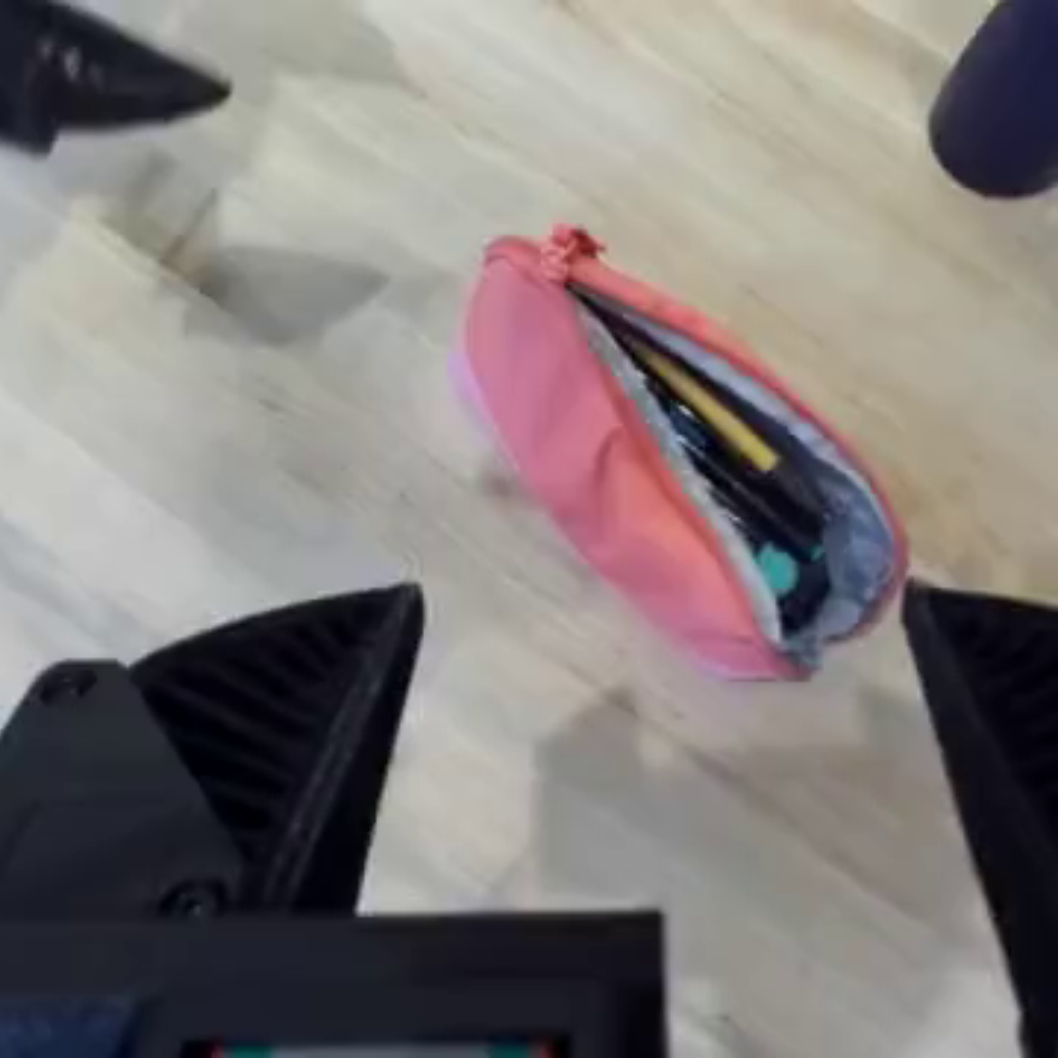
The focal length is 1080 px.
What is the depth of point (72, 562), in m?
0.493
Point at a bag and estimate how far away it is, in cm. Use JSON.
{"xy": [636, 486], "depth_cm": 43.5}
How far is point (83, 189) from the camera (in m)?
0.528
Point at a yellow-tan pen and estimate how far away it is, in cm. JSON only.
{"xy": [703, 407], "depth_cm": 46.2}
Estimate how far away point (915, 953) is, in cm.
46.5
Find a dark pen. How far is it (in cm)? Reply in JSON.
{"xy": [756, 495], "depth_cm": 47.1}
